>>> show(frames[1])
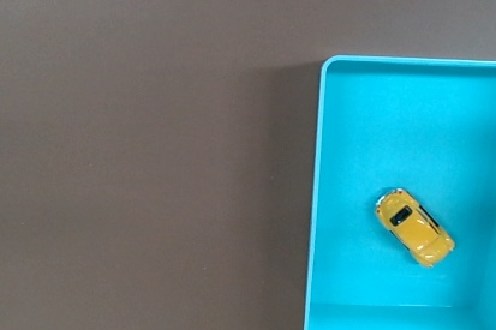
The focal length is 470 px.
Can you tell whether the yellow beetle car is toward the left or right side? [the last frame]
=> right
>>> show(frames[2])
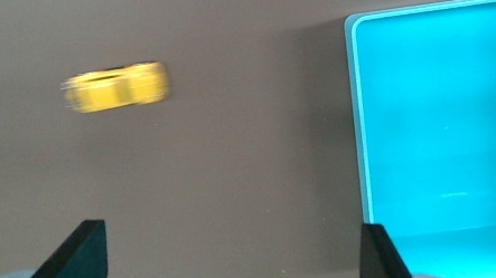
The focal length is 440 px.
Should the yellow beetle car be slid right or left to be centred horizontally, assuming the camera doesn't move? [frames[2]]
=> right
